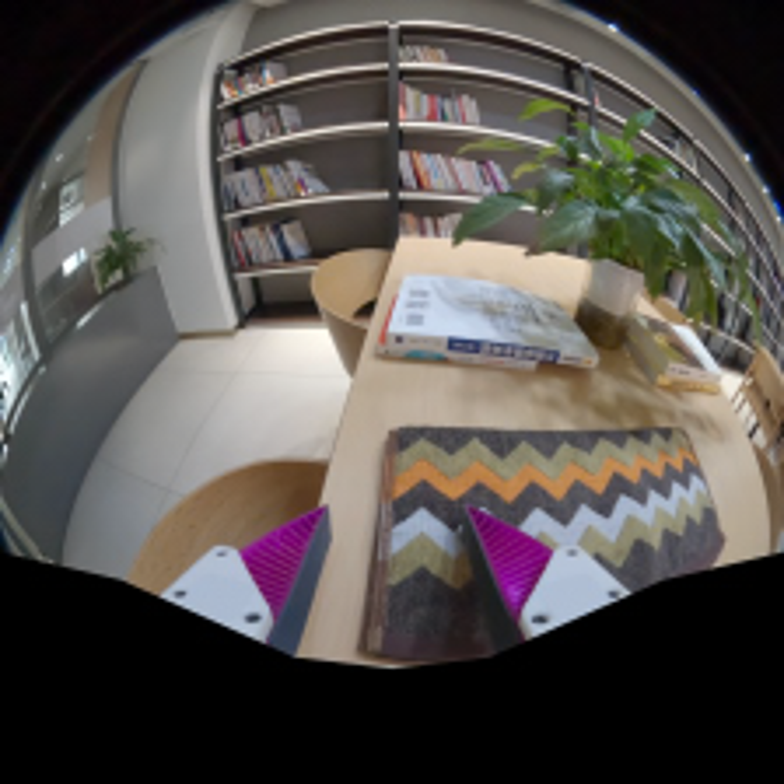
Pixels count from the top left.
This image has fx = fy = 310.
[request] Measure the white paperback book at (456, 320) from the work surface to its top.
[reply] 0.038m
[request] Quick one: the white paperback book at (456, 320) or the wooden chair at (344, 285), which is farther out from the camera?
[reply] the wooden chair
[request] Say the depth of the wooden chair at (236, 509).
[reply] 0.277m
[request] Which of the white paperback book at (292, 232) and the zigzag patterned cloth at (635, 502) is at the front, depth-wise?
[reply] the zigzag patterned cloth
